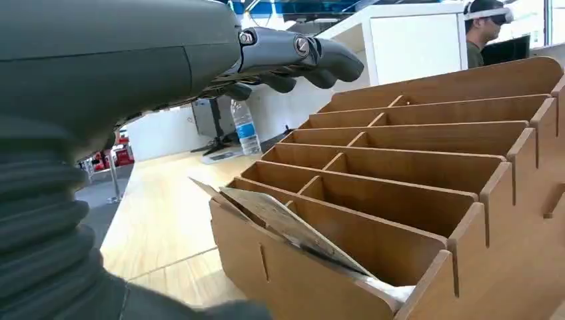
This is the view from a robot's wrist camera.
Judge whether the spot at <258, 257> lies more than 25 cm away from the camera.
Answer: No
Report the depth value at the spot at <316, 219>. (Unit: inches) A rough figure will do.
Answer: About 6 in
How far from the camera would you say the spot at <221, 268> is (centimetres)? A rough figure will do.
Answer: About 26 cm
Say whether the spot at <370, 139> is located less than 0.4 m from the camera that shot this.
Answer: Yes
